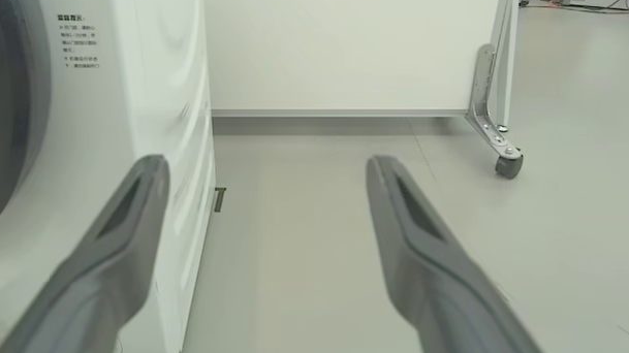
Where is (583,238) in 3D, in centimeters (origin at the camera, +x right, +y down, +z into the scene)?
(46.9, 10.9, 95.2)

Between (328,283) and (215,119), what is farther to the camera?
(215,119)

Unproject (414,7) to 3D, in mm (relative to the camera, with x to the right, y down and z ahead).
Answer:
(206, -352, 1075)

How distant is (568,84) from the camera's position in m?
1.604

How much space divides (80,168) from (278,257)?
47.3cm

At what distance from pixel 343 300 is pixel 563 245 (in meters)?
0.415

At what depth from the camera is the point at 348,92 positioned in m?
1.159

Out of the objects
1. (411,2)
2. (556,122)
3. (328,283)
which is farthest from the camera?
(556,122)

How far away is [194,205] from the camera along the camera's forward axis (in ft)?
2.478

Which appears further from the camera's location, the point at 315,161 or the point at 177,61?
the point at 315,161

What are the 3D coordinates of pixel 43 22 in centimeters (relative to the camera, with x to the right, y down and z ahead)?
(-21.9, -12.6, 38.4)

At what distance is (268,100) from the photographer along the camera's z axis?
3.784ft

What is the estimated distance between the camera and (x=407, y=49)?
1120 millimetres

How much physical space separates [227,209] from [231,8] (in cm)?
42.0

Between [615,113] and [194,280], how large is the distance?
121.1 cm

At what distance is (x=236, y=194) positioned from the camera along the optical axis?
102.9 centimetres

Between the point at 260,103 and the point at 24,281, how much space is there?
28.47 inches

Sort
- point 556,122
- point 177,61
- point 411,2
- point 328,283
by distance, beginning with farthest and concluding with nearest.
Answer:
point 556,122
point 411,2
point 328,283
point 177,61

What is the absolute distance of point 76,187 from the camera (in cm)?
46.2

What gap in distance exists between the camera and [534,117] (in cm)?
138.7

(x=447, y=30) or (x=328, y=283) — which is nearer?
(x=328, y=283)

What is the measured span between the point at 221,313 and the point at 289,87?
56.7 centimetres

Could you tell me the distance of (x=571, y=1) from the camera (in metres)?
2.623
